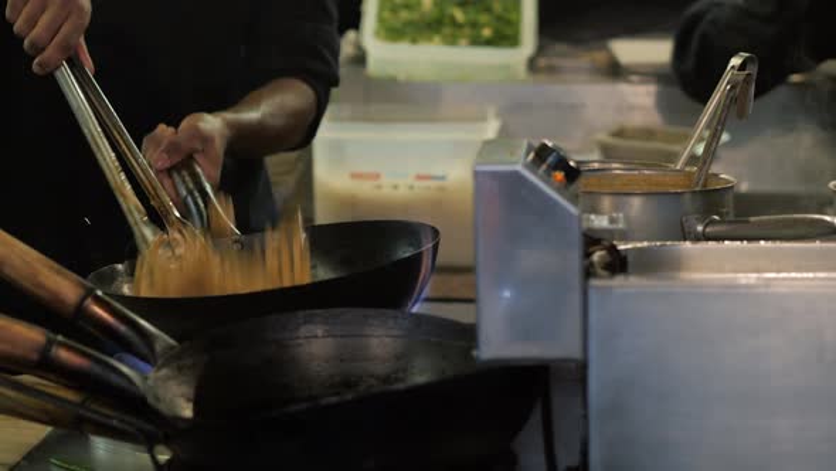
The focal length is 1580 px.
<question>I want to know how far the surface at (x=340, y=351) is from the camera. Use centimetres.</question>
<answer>Roughly 157.5 centimetres.</answer>
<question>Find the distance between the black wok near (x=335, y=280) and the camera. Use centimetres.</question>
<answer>Roughly 169.1 centimetres.</answer>
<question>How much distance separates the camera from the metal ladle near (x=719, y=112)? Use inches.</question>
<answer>Roughly 71.8 inches.</answer>
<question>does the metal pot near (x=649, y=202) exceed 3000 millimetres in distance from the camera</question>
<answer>No.</answer>
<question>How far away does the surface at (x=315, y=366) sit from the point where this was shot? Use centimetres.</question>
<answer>Roughly 156.4 centimetres.</answer>
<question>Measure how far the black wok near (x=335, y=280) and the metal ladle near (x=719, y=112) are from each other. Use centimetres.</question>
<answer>Roughly 49.3 centimetres.</answer>
